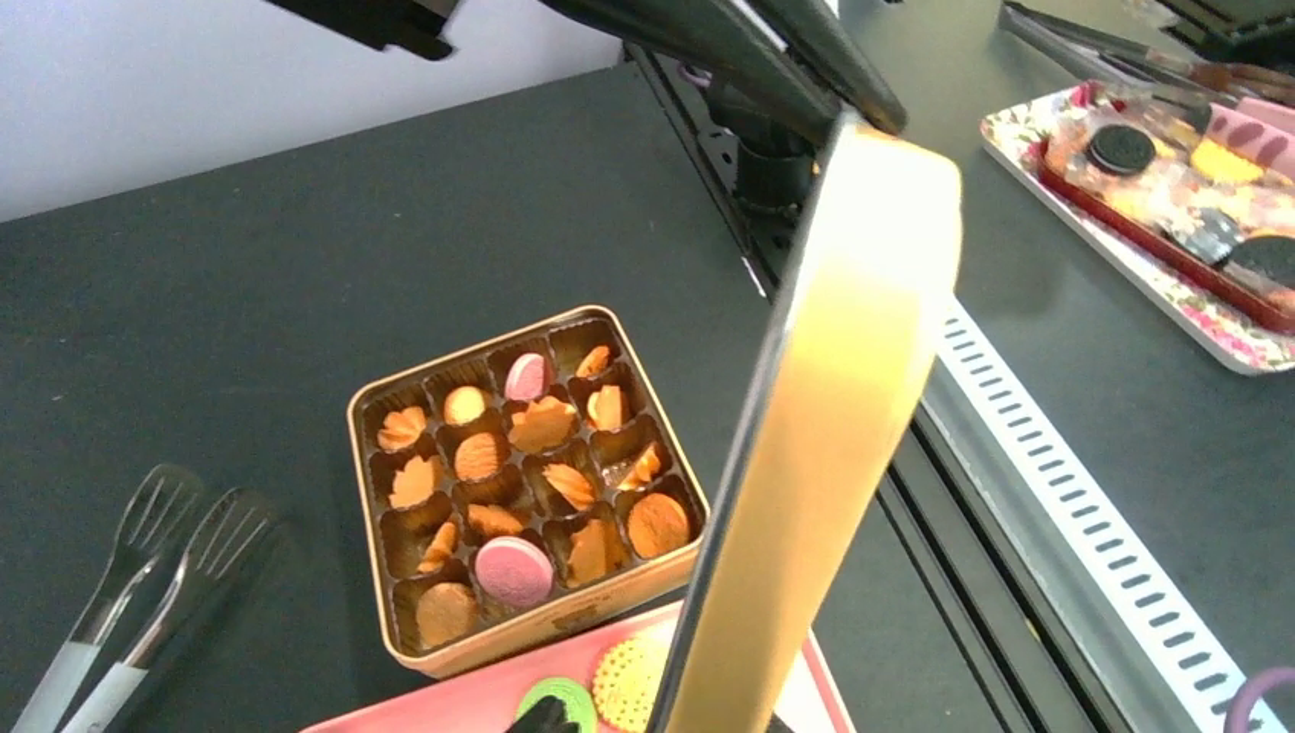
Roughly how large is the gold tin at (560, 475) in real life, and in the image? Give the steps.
Actual size ≈ 18.2 cm
Edge pixels: (368, 545), (674, 434)
Size in the image = sqrt((674 - 368)^2 + (545 - 434)^2) = 326 px
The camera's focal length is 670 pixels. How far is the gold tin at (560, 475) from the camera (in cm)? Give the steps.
Distance = focal length * actual size / size in the image = 670 * 18.2 / 326 = 37.4 cm
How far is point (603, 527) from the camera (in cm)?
38.3
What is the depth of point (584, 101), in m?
0.672
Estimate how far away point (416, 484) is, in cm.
40.1
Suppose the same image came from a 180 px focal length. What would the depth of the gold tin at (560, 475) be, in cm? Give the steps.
Distance = focal length * actual size / size in the image = 180 * 18.2 / 326 = 10.0 cm
